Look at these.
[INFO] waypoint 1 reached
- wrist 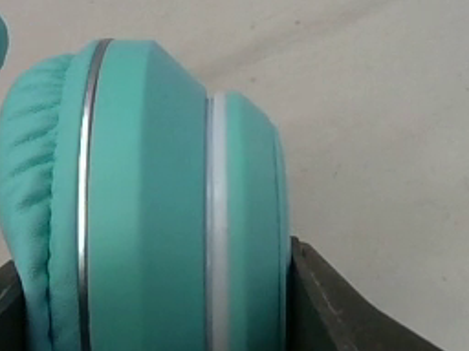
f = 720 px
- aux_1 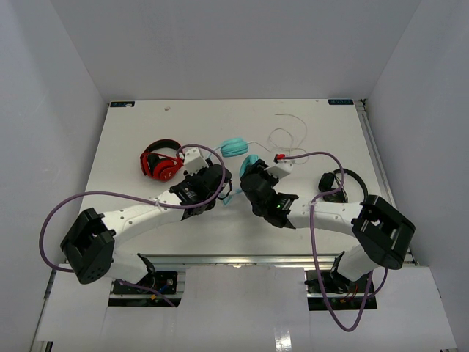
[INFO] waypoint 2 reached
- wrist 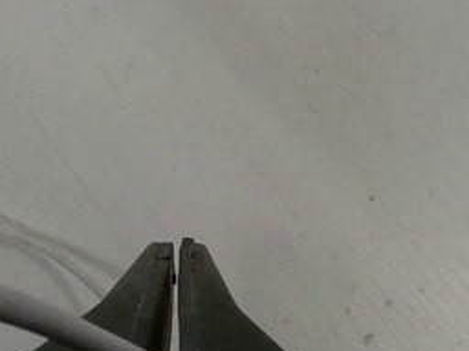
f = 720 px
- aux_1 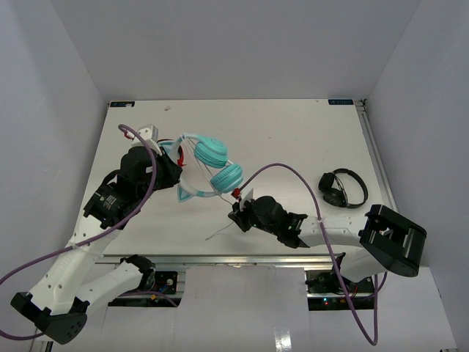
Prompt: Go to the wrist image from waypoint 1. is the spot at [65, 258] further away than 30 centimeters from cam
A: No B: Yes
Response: A: No

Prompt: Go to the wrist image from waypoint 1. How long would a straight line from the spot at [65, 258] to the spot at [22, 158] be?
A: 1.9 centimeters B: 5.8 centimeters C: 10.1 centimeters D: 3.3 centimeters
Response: A: 1.9 centimeters

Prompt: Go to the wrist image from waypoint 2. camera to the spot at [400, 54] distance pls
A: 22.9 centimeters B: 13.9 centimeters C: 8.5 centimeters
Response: A: 22.9 centimeters

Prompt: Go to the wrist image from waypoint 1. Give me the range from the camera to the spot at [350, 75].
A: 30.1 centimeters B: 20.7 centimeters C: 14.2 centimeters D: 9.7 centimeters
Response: A: 30.1 centimeters

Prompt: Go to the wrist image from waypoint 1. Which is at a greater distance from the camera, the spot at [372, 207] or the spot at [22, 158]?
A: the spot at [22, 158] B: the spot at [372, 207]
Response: B: the spot at [372, 207]

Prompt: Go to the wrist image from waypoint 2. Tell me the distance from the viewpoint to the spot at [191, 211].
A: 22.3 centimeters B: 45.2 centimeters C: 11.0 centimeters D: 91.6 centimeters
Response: A: 22.3 centimeters

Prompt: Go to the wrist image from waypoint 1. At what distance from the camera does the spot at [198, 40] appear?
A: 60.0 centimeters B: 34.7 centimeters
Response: B: 34.7 centimeters

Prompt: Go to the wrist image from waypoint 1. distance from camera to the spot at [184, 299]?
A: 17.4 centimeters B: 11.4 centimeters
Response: B: 11.4 centimeters

